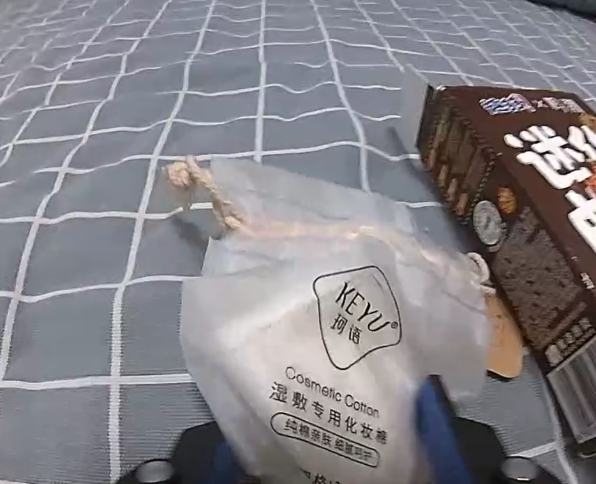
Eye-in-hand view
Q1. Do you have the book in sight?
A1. no

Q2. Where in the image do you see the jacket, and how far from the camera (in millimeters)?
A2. I can't tell, because I don't see any jacket.

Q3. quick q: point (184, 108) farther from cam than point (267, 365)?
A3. yes

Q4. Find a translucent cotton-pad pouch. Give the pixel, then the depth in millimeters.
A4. (333, 348), 95 mm

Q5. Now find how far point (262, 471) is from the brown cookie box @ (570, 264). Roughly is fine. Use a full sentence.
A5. As the crow flies, the brown cookie box @ (570, 264) to point (262, 471) is 105 mm.

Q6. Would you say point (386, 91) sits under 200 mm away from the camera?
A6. no

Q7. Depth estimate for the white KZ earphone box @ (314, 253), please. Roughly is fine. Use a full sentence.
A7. I can't spot any white KZ earphone box.

